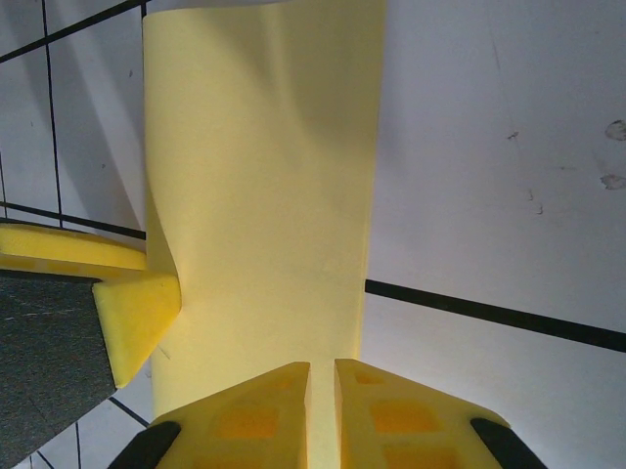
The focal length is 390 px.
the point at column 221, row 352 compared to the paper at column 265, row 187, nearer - the paper at column 265, row 187
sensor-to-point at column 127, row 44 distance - 168 mm
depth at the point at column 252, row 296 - 138 mm
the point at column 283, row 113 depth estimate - 121 mm
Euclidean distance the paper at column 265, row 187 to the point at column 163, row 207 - 54 mm
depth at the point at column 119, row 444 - 221 mm
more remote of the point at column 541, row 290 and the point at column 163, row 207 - the point at column 163, row 207
